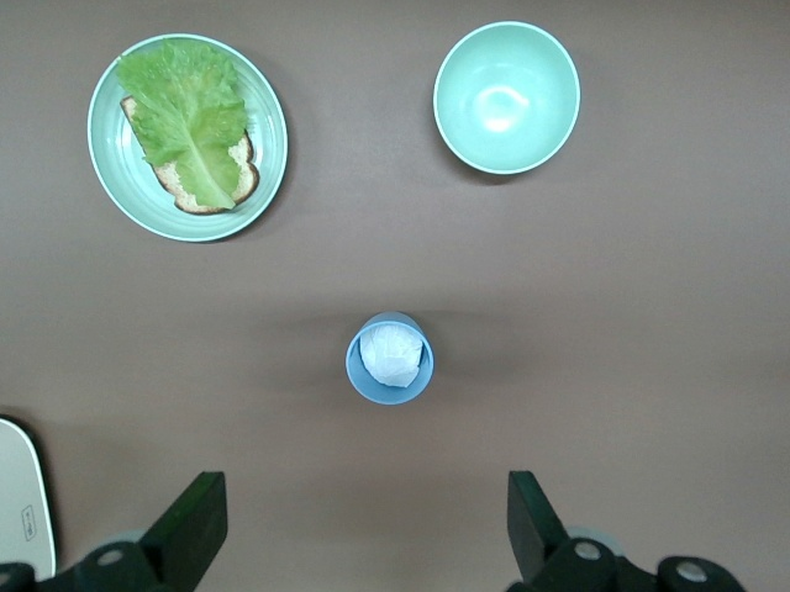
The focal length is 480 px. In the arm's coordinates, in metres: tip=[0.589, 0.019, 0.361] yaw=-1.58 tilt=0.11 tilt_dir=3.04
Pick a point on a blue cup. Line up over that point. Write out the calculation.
Blue cup: pixel (372, 389)
Going straight down, the gripper lands at: (392, 291)
Error right in the image ≈ -0.020 m
Error up in the image ≈ -0.085 m
Image right, in the arm's axes = (cos(yaw), sin(yaw)) = (cos(-1.58), sin(-1.58)) = (-0.009, -1.000)
Image up, in the arm's axes = (-sin(yaw), cos(yaw)) = (1.000, -0.009)
Move = error right * image right + error up * image up = -0.020 * (-0.009, -1.000) + (-0.085) * (1.000, -0.009) = (-0.085, 0.021) m
New position = tip + move = (0.589, 0.019) + (-0.085, 0.021) = (0.504, 0.040) m
Length of the move = sqrt((-0.085)^2 + 0.021^2) = 0.088 m
Lined up before moving (within 0.02 m)? 0.088 >= 0.02, so no
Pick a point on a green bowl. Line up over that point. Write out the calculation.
Green bowl: pixel (506, 91)
Going straight down, the gripper lands at: (392, 291)
Error right in the image ≈ 0.117 m
Error up in the image ≈ 0.202 m
Image right, in the arm's axes = (cos(yaw), sin(yaw)) = (cos(-1.58), sin(-1.58)) = (-0.009, -1.000)
Image up, in the arm's axes = (-sin(yaw), cos(yaw)) = (1.000, -0.009)
Move = error right * image right + error up * image up = 0.117 * (-0.009, -1.000) + 0.202 * (1.000, -0.009) = (0.201, -0.119) m
New position = tip + move = (0.589, 0.019) + (0.201, -0.119) = (0.790, -0.100) m
Length of the move = sqrt(0.201^2 + (-0.119)^2) = 0.234 m
Lined up before moving (within 0.02 m)? 0.234 >= 0.02, so no
